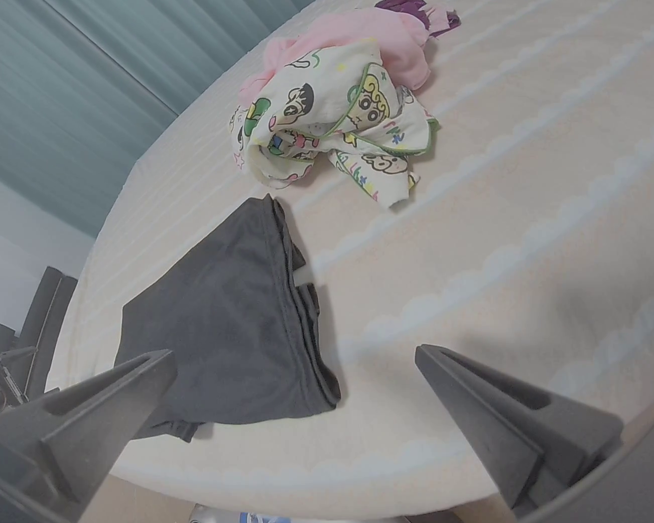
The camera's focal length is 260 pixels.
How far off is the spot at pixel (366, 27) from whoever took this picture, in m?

0.180

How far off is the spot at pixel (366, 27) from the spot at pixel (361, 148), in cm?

11.7

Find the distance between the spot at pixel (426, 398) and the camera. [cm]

13.8

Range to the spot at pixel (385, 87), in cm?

18.5

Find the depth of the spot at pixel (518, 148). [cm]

16.2

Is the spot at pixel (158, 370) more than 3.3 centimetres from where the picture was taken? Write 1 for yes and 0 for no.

1

